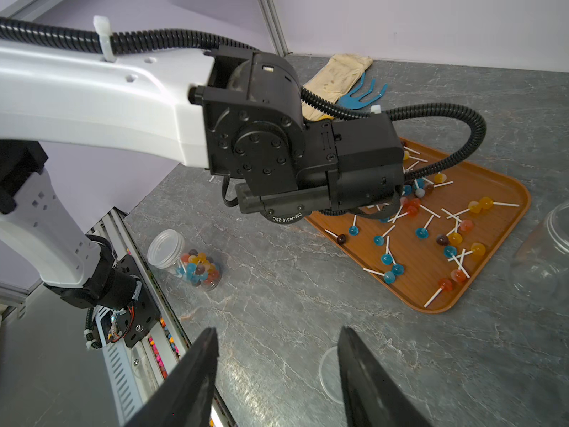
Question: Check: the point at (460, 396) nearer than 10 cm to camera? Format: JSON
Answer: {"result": false}

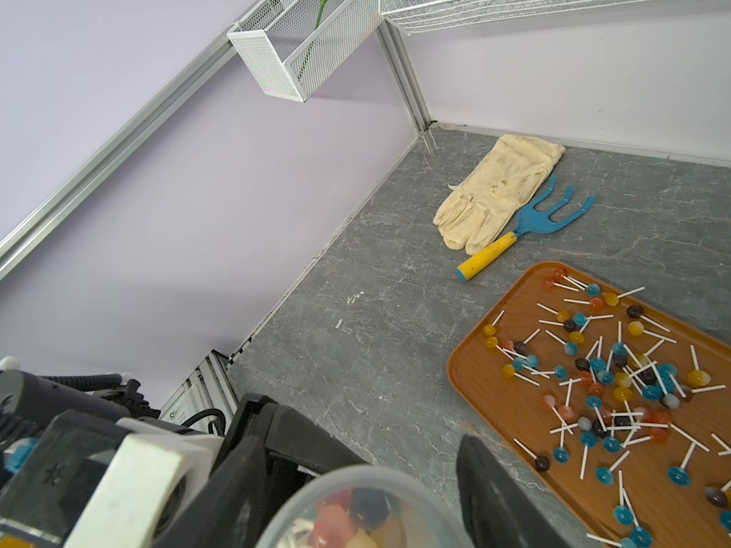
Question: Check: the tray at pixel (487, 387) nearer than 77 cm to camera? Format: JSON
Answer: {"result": true}

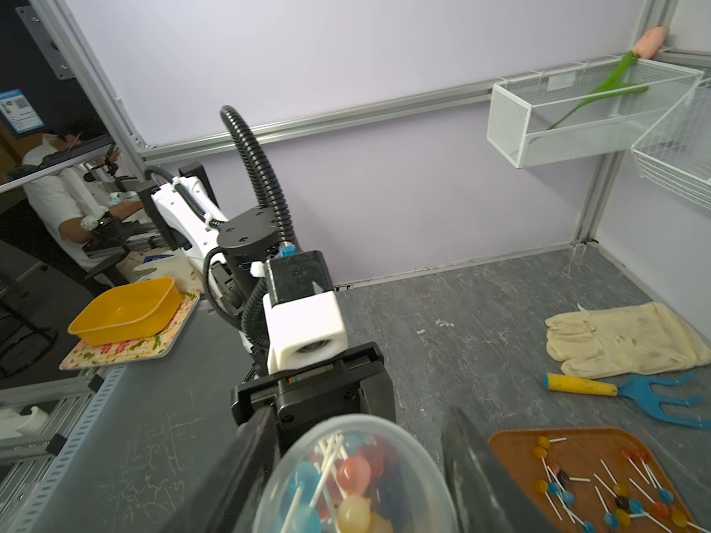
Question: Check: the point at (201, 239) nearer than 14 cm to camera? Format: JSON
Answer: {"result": false}

